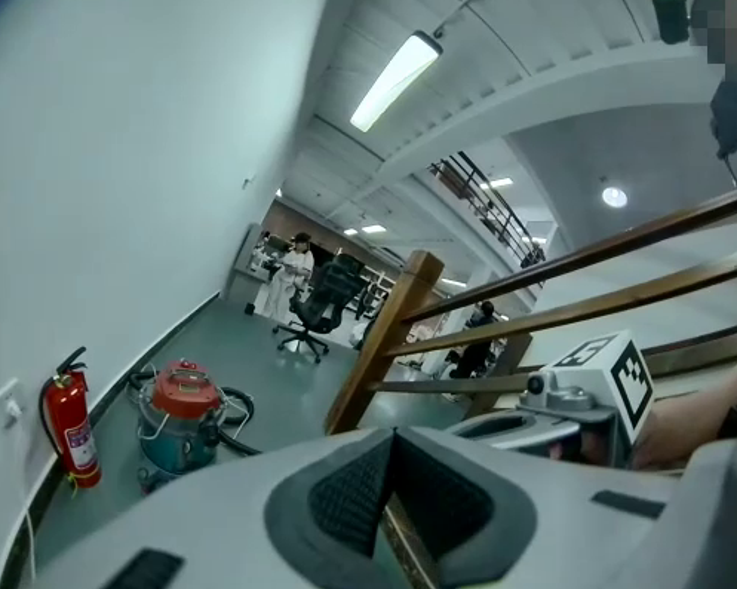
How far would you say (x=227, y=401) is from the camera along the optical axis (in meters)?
1.13

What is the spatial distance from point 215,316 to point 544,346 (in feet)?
10.75

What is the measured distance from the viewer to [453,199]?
3.25 m

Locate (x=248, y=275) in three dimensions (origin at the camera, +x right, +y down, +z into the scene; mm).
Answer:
(-1555, -270, 2773)

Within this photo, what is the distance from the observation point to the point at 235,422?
101.1 centimetres

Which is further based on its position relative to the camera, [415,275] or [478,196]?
[478,196]

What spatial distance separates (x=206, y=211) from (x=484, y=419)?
5.560 feet

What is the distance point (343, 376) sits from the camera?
2.31 m

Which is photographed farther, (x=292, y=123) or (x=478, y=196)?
(x=478, y=196)

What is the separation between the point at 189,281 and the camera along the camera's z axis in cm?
143.2

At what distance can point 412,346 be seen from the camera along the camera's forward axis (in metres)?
1.05

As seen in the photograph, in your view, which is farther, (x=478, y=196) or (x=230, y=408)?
(x=478, y=196)

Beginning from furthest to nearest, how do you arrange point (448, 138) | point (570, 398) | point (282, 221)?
point (282, 221) > point (448, 138) > point (570, 398)

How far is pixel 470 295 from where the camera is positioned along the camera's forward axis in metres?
0.87

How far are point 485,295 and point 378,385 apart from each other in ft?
2.35

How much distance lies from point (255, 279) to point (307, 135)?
2278mm

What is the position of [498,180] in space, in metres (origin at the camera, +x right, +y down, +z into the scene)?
(2.565, -2.379, 3.897)

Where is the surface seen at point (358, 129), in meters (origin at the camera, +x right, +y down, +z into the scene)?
(-0.160, -2.049, 2.507)

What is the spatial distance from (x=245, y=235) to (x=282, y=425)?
2.40 meters

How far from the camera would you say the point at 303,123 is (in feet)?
7.83

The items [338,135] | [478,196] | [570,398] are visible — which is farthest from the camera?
[478,196]

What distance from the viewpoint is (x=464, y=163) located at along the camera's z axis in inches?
138.91

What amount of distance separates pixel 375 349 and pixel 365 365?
117 millimetres
